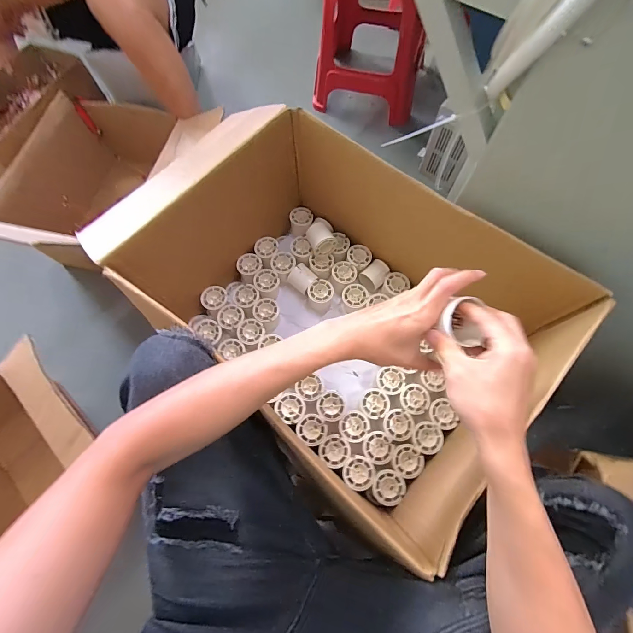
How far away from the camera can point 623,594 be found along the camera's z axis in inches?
10.94

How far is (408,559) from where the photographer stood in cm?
31.5

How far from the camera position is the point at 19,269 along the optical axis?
1045 millimetres

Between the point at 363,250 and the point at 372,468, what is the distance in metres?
0.448

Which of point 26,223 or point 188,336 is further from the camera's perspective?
point 26,223

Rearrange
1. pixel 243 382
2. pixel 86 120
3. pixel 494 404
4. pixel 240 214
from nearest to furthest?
pixel 494 404
pixel 243 382
pixel 240 214
pixel 86 120

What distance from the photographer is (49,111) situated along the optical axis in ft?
2.866

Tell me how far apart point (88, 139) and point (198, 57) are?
57.3 centimetres

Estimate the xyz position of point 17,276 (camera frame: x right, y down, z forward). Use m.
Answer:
(-0.997, -0.134, 1.050)

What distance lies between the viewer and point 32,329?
114.0 cm

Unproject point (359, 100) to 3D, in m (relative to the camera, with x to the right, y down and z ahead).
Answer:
(0.157, -0.796, 1.163)

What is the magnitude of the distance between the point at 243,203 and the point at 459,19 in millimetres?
421

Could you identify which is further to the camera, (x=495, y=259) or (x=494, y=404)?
(x=495, y=259)

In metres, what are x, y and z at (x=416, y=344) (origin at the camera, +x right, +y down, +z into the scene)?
(0.108, 0.031, 0.340)

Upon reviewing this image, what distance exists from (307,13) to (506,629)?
5.540 feet

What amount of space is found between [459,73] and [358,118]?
912mm

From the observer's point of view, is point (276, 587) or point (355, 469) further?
point (355, 469)

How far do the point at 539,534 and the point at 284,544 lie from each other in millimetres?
279

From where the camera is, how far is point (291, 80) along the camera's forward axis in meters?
1.340

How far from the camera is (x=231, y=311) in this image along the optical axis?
0.668 metres

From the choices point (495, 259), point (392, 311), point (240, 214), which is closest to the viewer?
point (392, 311)

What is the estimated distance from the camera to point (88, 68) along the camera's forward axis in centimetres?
96.2

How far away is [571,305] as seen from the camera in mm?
464
